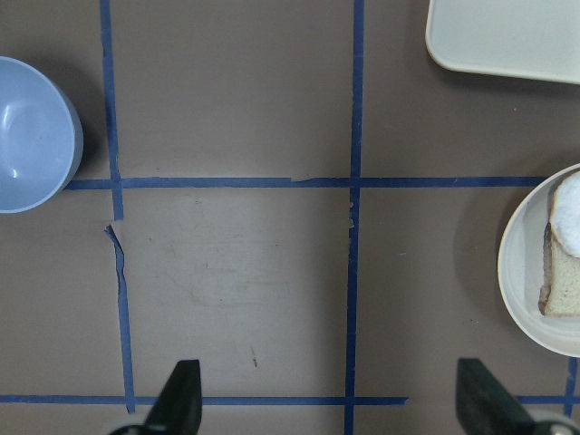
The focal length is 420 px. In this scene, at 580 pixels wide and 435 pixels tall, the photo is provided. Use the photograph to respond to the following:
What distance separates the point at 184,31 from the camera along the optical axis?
40.2 cm

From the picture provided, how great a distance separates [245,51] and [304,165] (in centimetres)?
12.3

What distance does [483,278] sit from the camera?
43.8 cm

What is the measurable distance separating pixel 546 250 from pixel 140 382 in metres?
0.45

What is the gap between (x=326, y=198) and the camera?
1.397 feet

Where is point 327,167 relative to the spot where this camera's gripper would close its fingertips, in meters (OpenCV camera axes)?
(0.023, -0.110, 0.261)

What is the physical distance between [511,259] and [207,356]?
331mm

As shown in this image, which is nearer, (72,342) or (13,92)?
(13,92)

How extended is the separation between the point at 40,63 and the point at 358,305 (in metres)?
0.40

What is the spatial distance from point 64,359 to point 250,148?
30.5cm

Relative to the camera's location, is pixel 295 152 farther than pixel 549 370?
No

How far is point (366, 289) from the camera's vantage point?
0.44 meters

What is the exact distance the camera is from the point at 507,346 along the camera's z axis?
449 millimetres

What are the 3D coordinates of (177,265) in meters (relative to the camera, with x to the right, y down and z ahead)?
(-0.120, 0.048, 0.437)

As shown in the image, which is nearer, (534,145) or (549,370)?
(534,145)

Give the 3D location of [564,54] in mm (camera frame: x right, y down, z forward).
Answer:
(260, -157, 400)

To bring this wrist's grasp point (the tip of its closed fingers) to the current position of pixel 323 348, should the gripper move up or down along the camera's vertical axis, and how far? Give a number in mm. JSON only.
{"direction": "down", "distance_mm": 81}

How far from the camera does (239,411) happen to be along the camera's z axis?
0.46 metres

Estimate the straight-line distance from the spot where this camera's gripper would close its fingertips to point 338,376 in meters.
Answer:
0.32

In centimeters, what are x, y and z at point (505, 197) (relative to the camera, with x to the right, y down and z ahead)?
(21.5, -2.2, 42.4)

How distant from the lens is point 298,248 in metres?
0.43

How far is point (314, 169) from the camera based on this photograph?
421 mm

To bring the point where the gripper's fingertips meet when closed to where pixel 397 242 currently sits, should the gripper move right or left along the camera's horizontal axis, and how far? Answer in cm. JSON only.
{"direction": "right", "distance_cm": 9.6}

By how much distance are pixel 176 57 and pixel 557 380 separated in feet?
1.71

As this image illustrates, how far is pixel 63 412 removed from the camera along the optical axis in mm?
465
